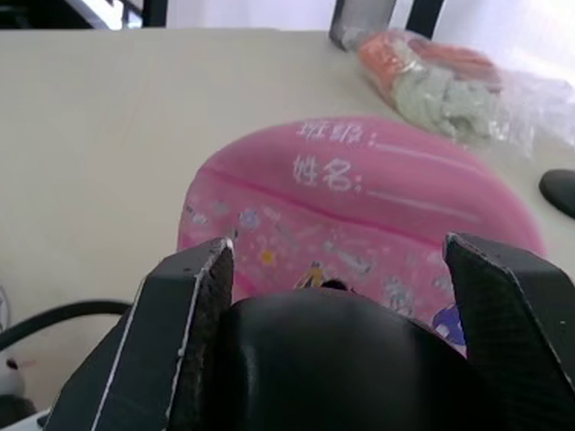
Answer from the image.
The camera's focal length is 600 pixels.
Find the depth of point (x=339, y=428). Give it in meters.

0.065 m.

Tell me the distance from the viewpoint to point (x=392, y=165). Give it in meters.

0.261 m.

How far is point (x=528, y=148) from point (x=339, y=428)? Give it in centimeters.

62.1 cm.

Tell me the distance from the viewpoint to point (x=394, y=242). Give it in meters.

0.261 m.

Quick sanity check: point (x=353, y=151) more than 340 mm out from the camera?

No.

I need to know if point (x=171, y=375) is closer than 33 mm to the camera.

No.

